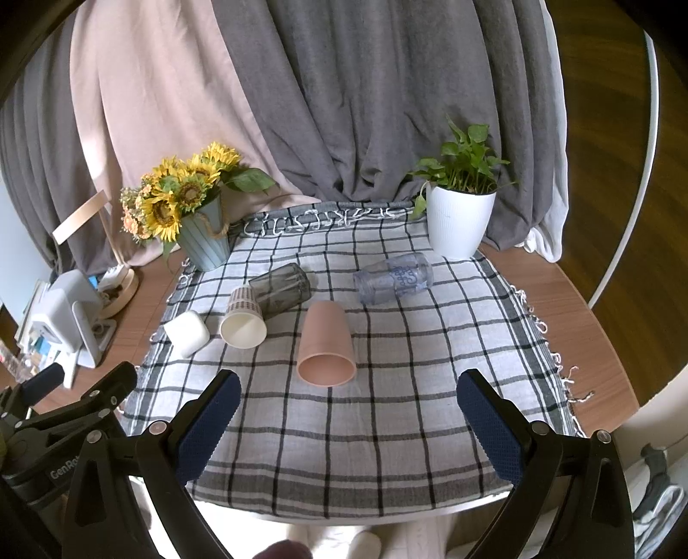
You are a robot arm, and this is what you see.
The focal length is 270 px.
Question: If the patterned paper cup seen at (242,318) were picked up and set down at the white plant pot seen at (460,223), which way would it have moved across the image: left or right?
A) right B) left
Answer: A) right

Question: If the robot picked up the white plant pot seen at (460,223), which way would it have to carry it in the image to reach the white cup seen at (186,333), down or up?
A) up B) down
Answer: B) down

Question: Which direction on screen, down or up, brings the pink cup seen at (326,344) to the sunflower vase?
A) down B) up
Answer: B) up

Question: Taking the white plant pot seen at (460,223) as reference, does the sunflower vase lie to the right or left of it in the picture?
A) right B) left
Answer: B) left

